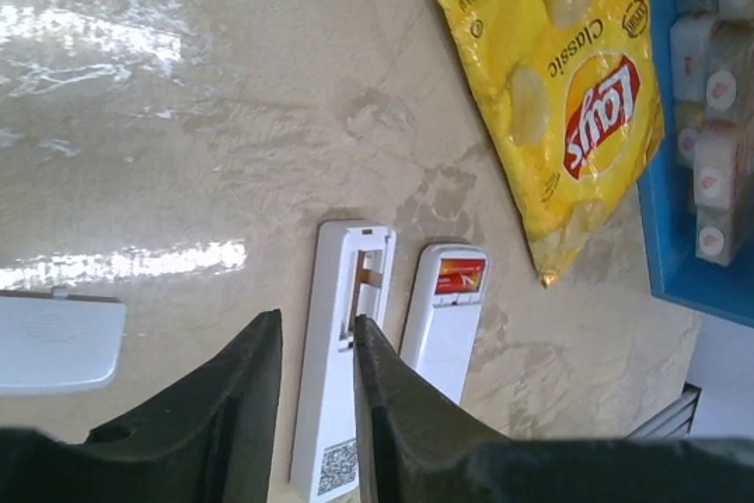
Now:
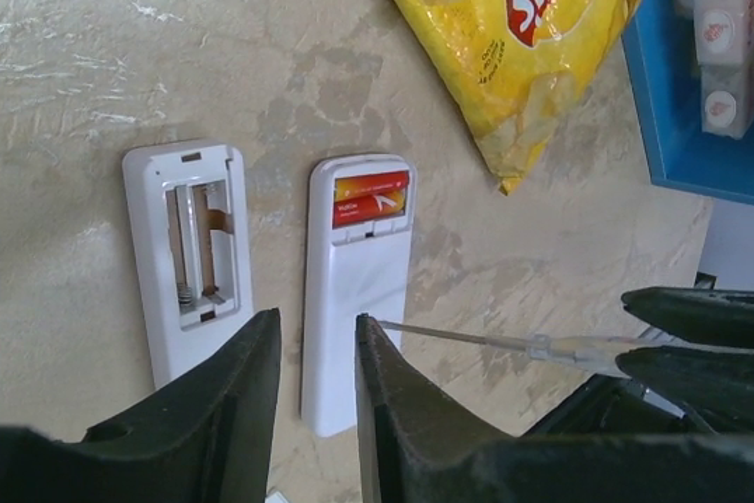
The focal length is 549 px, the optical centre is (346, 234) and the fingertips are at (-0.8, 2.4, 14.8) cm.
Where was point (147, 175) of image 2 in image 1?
[345, 240]
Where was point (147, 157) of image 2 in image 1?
[344, 228]
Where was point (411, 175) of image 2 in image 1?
[486, 263]
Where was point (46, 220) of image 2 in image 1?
[268, 262]
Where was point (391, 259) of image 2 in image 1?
[465, 325]
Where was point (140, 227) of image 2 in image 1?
[325, 275]
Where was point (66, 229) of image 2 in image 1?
[277, 269]
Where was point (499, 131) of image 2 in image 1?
[548, 238]
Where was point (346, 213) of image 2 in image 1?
[443, 285]
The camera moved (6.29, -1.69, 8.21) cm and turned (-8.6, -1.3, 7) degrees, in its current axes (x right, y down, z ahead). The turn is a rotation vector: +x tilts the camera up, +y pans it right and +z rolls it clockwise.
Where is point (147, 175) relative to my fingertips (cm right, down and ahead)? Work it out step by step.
Same point in image 1: (345, 240)
Lens distortion: small
Without the rotation = (345, 240) rotated by (8.6, 1.3, -7) degrees = (353, 157)
Parallax in x = 353 - 147 = 206 px
Pixels from centre = 353 - 346 = 7 px
Depth = (focal length * move right - pixels from centre * move ahead) / parallax = (549 * 6.29 - 7 * 8.21) / 206 = (3453.21 - 57.47) / 206 = 3395.74 / 206 = 16.5 cm
Right of the camera = (x - centre x) * depth / focal length = (147 - 346) * 16.5 / 549 = -6.0 cm
Down from the camera = (y - centre y) * depth / focal length = (175 - 234) * 16.5 / 549 = -1.8 cm
Offset = (right, down, depth) - fingertips = (-6.0, -1.8, 16.5) - (-0.8, 2.4, 14.8) = (-5.2, -4.2, 1.7) cm
Between the fingers? no
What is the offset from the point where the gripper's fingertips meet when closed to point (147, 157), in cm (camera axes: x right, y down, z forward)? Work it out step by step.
Same point in image 1: (344, 228)
Lens distortion: small
Without the rotation = (344, 228) rotated by (8.6, 1.3, -7) degrees = (351, 145)
Parallax in x = 351 - 147 = 204 px
Pixels from centre = 351 - 346 = 5 px
Depth = (focal length * move right - pixels from centre * move ahead) / parallax = (549 * 6.29 - 5 * 8.21) / 204 = (3453.21 - 41.05) / 204 = 3412.16 / 204 = 16.7 cm
Right of the camera = (x - centre x) * depth / focal length = (147 - 346) * 16.7 / 549 = -6.1 cm
Down from the camera = (y - centre y) * depth / focal length = (157 - 234) * 16.7 / 549 = -2.3 cm
Offset = (right, down, depth) - fingertips = (-6.1, -2.3, 16.7) - (-0.8, 2.4, 14.8) = (-5.3, -4.7, 1.9) cm
Between the fingers? no
